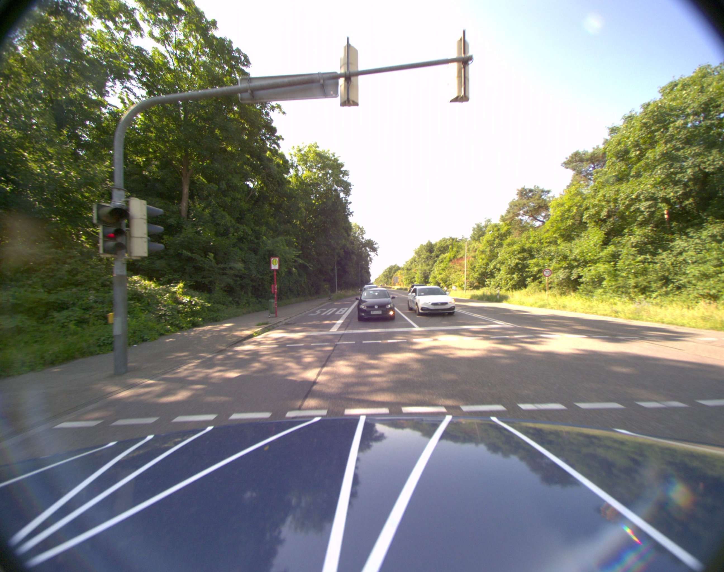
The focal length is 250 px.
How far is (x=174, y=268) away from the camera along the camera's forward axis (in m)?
13.7

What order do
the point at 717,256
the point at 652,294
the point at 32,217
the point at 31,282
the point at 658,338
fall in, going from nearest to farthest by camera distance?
the point at 658,338 < the point at 31,282 < the point at 32,217 < the point at 717,256 < the point at 652,294

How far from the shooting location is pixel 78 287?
371 inches

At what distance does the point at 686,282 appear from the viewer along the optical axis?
14.0 meters

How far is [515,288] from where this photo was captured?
104 feet

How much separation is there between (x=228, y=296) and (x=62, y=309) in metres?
8.55

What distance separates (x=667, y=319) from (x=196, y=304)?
1923 centimetres

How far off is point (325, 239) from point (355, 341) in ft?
77.2

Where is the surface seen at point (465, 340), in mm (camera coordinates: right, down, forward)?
(2982, 1496, 7432)

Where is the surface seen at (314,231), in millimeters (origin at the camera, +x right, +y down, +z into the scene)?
(-6430, -7646, 33739)

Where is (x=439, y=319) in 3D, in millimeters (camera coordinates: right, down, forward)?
(3555, 1407, 11816)

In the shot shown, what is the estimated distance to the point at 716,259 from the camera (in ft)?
41.5

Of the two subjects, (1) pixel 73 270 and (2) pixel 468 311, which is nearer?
(1) pixel 73 270

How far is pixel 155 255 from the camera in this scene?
5.19 meters

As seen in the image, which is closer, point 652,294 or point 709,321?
point 709,321

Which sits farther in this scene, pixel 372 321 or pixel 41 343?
pixel 372 321

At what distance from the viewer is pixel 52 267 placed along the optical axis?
911 cm

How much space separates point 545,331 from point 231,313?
1411cm

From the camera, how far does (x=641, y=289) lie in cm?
1589

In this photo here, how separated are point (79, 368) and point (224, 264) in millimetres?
10641

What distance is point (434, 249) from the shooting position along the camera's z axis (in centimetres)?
7751

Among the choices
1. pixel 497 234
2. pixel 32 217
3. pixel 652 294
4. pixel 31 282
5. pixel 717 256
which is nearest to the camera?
pixel 31 282

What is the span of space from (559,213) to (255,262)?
28109 mm
